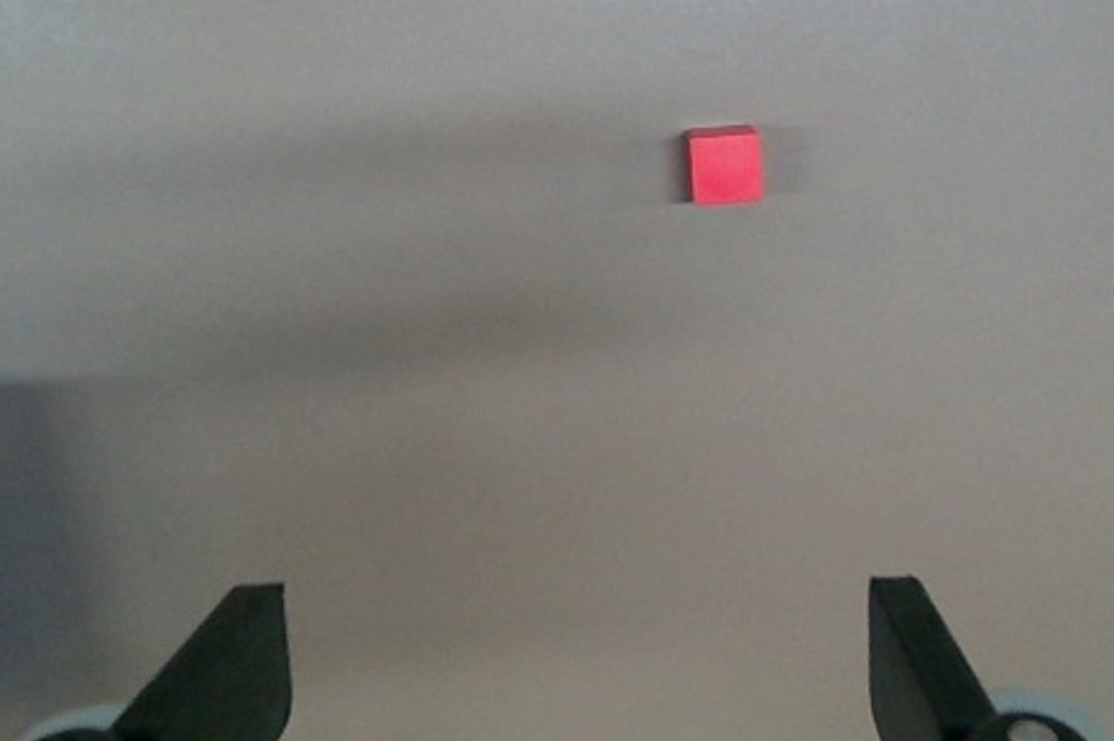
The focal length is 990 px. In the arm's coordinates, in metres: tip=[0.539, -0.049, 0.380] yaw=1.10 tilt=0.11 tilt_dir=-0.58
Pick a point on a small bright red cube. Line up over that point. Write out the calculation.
Small bright red cube: pixel (726, 157)
Where the gripper would land: (625, 190)
Offset right in the picture: about 0.053 m
Offset up in the picture: about 0.022 m
Picture right, in the arm's axes = (cos(yaw), sin(yaw)) = (cos(1.10), sin(1.10)) = (0.454, 0.891)
Picture up, in the arm's axes = (-sin(yaw), cos(yaw)) = (-0.891, 0.454)
Move = offset right * picture right + offset up * picture up = 0.053 * (0.454, 0.891) + 0.022 * (-0.891, 0.454) = (0.004, 0.057) m
New position = tip + move = (0.539, -0.049) + (0.004, 0.057) = (0.543, 0.008) m
Distance to move = sqrt(0.004^2 + 0.057^2) = 0.057 m
Already lined up (within 0.02 m)? 0.057 >= 0.02, so no
